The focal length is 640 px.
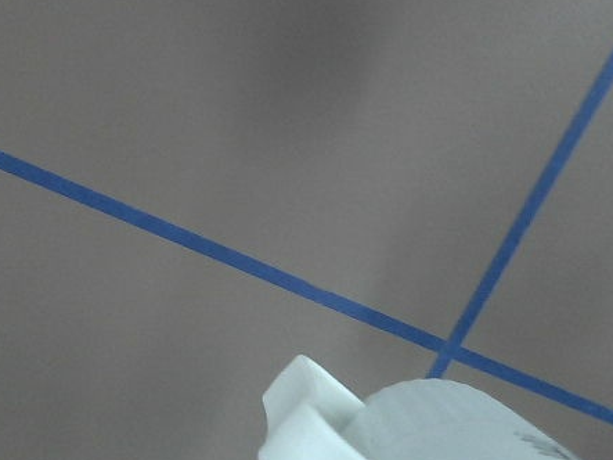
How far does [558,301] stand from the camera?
15.79 inches

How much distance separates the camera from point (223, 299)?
385 mm

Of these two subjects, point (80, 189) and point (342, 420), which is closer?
point (342, 420)

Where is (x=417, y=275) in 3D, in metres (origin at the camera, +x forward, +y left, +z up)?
(0.390, -0.067, -0.027)

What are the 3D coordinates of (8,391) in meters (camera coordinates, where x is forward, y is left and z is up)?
(0.390, 0.184, -0.100)

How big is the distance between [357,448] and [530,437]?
0.157 ft

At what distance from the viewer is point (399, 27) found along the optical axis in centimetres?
35.4

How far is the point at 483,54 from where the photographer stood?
36.0 centimetres

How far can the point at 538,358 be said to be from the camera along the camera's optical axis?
410 mm

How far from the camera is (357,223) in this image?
1.246 ft

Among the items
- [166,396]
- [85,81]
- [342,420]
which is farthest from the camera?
[166,396]

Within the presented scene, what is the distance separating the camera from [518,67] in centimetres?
36.3

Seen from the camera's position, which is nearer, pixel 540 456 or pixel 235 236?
pixel 540 456

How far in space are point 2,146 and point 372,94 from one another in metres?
0.207

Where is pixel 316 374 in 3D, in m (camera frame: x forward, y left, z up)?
(0.198, -0.003, -0.045)

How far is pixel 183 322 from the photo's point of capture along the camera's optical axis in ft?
1.270

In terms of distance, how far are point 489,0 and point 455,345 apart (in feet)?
0.662

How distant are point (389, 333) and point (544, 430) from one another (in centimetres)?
12.9

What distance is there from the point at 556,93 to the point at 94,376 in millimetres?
319

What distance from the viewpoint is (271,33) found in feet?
1.148

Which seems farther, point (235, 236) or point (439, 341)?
point (439, 341)

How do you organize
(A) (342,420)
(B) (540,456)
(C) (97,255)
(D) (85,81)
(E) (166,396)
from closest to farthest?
1. (B) (540,456)
2. (A) (342,420)
3. (D) (85,81)
4. (C) (97,255)
5. (E) (166,396)

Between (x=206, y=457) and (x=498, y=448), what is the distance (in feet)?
0.941
